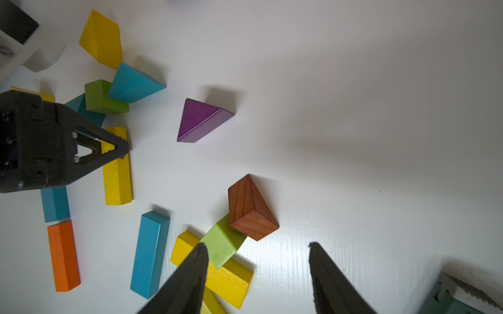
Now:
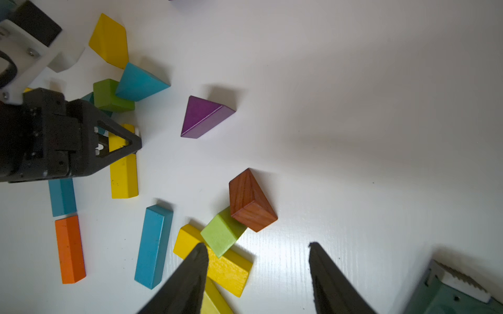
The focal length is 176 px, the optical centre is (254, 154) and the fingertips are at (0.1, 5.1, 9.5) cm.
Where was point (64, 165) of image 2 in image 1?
[43, 174]
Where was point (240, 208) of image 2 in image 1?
[239, 217]
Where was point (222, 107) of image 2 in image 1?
[220, 110]
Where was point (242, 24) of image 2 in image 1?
[241, 22]
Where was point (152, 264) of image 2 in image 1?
[149, 273]
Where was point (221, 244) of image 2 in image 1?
[220, 255]
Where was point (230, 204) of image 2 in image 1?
[230, 212]
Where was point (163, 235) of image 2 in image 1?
[159, 243]
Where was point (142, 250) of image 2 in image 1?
[138, 258]
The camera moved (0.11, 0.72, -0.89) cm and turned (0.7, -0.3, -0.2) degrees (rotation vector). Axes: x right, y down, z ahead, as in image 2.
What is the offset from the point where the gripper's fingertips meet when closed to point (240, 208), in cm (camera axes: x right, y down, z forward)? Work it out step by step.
In image 1: (239, 217)
Lens distortion: small
Corrected for the turn = (239, 217) rotated by (-0.7, 0.3, 0.2) degrees = (240, 219)
Shift in y = 219 − 208 = 11 px
Pixels from centre = 219 − 154 = 65 px
Depth = (focal length × move down − pixels from centre × move ahead) / shift = (176 × 0.72 − 65 × (-0.89)) / 11 = (126.72 − (-57.85)) / 11 = 184.57 / 11 = 16.8 cm
Right of the camera ≈ -1.4 cm
Down from the camera ≈ 4.8 cm
Offset = (right, down, depth) − fingertips = (-1.4, 4.8, 16.8) − (0.1, 5.1, 9.5) = (-1.5, -0.3, 7.3) cm
If I closed now, would that point be between the fingertips? no
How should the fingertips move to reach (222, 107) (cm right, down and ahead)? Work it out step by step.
In image 1: (220, 110)
Lens distortion: small
Corrected for the turn = (220, 110) rotated by (-0.7, 0.3, 0.2) degrees = (221, 112)
Shift in y = 112 − 107 = 5 px, too small to triangulate
Depth by eye ≈ 16.8 cm
Right of the camera ≈ -3.1 cm
Down from the camera ≈ -4.2 cm
Offset = (right, down, depth) − fingertips = (-3.1, -4.2, 16.8) − (0.1, 5.1, 9.5) = (-3.2, -9.3, 7.3) cm
If I closed now, would that point be between the fingertips? no
